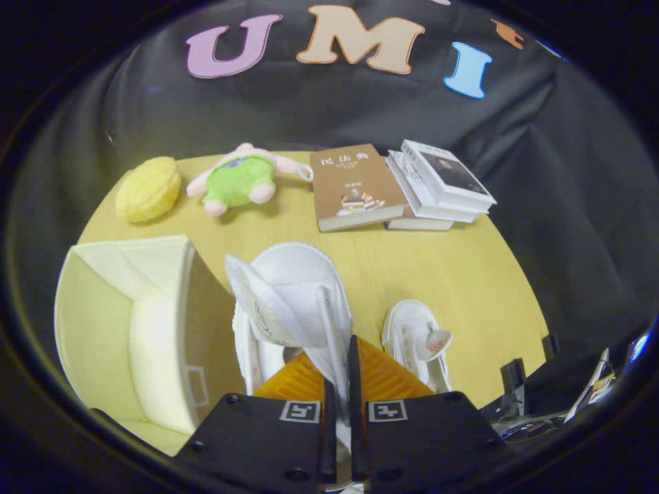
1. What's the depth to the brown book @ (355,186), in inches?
around 17.2in
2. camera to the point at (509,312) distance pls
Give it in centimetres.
around 35.3cm
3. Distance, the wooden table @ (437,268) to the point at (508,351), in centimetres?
around 26.7cm
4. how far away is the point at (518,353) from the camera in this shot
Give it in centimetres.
around 29.3cm
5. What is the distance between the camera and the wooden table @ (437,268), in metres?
around 0.407m
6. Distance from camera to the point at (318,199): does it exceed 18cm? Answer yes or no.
yes
